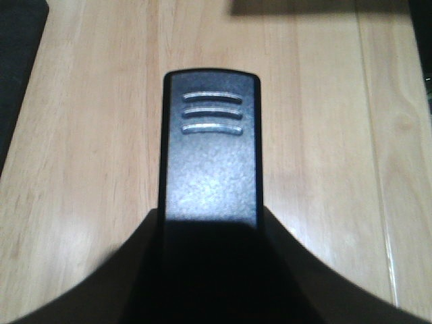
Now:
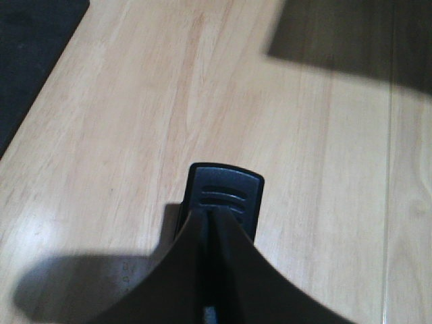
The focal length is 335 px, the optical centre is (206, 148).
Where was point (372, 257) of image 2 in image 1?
[365, 180]
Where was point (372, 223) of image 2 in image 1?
[359, 148]
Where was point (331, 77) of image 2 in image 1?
[295, 18]
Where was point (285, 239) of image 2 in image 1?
[276, 183]
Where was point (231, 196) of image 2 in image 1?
moved
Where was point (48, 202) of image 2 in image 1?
[52, 199]
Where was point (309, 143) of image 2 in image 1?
[284, 87]
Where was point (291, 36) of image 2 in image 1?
out of view
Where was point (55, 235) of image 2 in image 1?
[65, 226]
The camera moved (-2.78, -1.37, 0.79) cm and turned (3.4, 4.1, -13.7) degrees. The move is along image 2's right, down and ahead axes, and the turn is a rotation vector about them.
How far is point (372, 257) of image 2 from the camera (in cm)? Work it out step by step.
Match in image 1: (365, 180)
Lens distortion: small
Corrected for the turn = (365, 180) rotated by (-3.4, -4.1, 13.7) degrees = (324, 232)
Parallax in x = 324 - 372 = -48 px
Pixels from centre = 324 - 206 = 118 px
Depth = (focal length * move right - pixels from centre * move ahead) / parallax = (335 * (-2.78) - 118 * 0.79) / (-48) = (-931.3 - 93.22) / (-48) = -1024.52 / (-48) = 21.3 cm
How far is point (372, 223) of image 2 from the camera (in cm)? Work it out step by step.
Match in image 1: (359, 148)
Lens distortion: small
Corrected for the turn = (359, 148) rotated by (-3.4, -4.1, 13.7) degrees = (325, 200)
Parallax in x = 325 - 372 = -47 px
Pixels from centre = 325 - 206 = 119 px
Depth = (focal length * move right - pixels from centre * move ahead) / parallax = (335 * (-2.78) - 119 * 0.79) / (-47) = (-931.3 - 94.01) / (-47) = -1025.31 / (-47) = 21.8 cm
